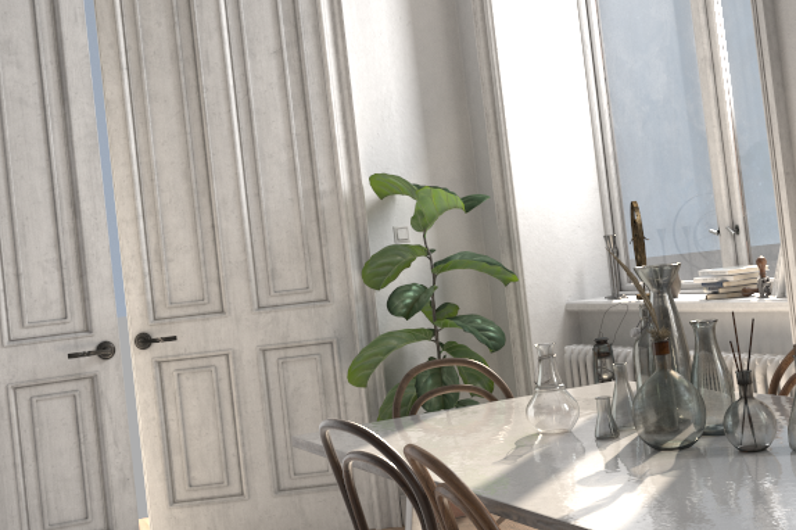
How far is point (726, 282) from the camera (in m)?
4.812
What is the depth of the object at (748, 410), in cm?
253.2
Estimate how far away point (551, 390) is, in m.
2.979
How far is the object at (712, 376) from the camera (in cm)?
277.3
